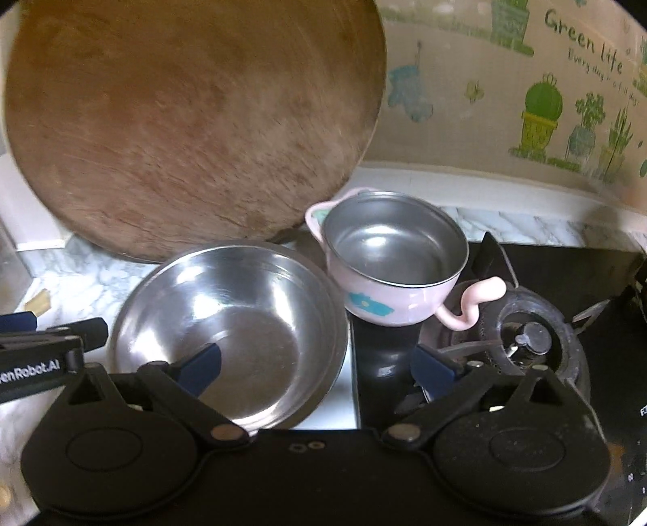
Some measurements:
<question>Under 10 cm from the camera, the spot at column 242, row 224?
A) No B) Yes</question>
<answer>A</answer>
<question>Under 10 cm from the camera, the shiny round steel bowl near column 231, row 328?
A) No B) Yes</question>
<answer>A</answer>
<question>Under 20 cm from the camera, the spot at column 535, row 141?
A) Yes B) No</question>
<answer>B</answer>
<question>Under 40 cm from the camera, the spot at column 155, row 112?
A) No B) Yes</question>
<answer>B</answer>
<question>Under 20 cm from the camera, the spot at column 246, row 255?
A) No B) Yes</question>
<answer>A</answer>
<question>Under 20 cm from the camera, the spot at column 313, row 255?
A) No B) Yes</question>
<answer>A</answer>
